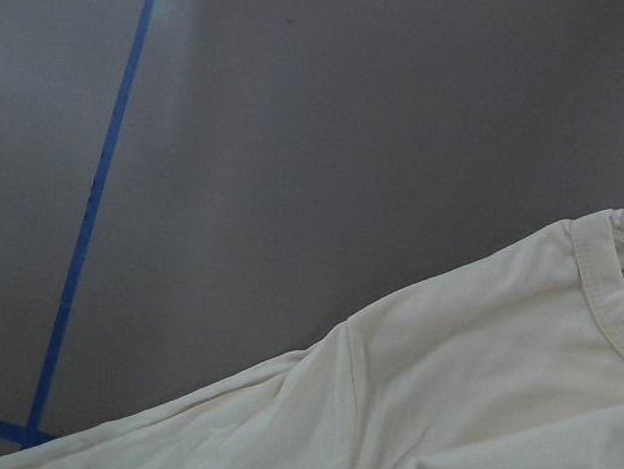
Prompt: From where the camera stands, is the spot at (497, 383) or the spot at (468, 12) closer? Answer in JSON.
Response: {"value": "spot at (497, 383)"}

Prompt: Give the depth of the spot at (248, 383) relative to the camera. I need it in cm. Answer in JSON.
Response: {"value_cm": 32.5}

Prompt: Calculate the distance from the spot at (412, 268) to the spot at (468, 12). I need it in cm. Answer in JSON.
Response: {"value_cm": 15.5}

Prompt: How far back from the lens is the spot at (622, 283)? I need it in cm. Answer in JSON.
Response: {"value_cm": 26.6}

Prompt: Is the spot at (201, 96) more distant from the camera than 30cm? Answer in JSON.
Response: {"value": true}

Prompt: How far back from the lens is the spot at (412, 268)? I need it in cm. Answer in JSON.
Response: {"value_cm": 31.0}

